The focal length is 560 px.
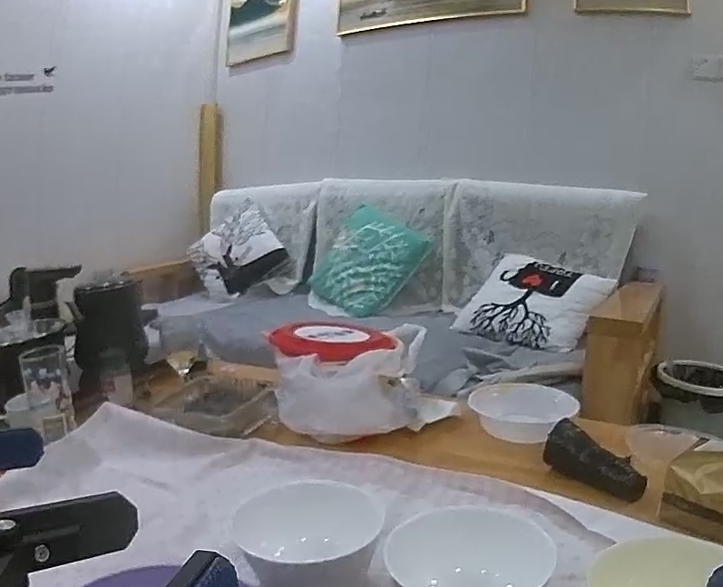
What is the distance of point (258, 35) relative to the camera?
2427 mm

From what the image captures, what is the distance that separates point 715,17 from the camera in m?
1.424

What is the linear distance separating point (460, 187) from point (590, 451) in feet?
4.762

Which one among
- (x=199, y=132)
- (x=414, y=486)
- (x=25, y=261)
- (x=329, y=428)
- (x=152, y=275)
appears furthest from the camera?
(x=199, y=132)

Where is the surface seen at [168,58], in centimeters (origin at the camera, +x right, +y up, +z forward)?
(-92.9, 111.9, 235.1)

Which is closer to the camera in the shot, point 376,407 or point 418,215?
point 376,407

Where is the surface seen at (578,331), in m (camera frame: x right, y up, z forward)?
(0.597, -0.094, 1.466)

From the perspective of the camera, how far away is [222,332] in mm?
1718

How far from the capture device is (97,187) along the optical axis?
7.052 feet

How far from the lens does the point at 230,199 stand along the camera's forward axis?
2450 mm

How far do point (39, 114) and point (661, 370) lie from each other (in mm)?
2372

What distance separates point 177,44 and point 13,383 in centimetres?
215.3

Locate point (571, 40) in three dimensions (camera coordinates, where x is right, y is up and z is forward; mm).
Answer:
(666, 911, 1704)

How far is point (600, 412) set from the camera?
1.107 m

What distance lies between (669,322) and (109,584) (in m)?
1.782

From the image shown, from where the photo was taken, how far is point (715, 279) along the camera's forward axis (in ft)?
5.100

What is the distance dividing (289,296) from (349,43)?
3.536 feet

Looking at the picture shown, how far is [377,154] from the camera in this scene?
2166 mm

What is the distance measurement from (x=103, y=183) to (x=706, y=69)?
2.285 m

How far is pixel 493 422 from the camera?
0.645 m

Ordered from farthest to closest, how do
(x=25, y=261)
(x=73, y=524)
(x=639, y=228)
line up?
(x=25, y=261)
(x=639, y=228)
(x=73, y=524)

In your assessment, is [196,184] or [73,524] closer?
[73,524]

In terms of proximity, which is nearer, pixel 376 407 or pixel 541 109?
pixel 376 407
